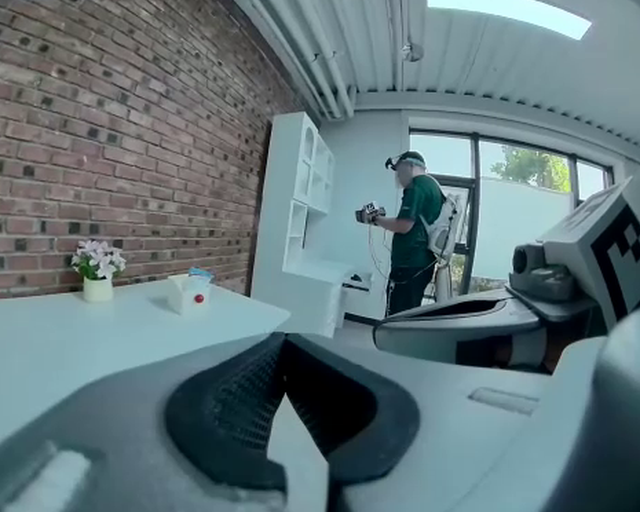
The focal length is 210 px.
1. the point at (244, 101) further than 1.7 meters from cam
No
2. Let me check the distance from the point at (388, 124) to the point at (212, 233). Give it in m.
2.35
3. At what distance from the camera does the point at (388, 124) appear in m?
2.21
4. Where along the depth axis is the point at (212, 233), counting from the camera in m?
1.08
5. am i right that the point at (364, 141) is further from camera than the point at (300, 88)
Yes
